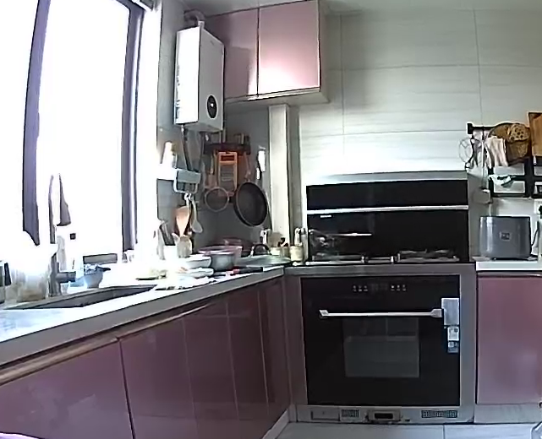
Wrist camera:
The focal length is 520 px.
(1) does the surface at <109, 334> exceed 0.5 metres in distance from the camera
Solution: Yes
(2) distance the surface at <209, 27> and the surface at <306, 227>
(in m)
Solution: 1.35
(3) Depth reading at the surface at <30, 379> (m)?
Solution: 0.86
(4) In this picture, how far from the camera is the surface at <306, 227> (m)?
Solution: 2.92
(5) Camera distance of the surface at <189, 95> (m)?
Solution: 2.62
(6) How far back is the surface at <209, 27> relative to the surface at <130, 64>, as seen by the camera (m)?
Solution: 0.47
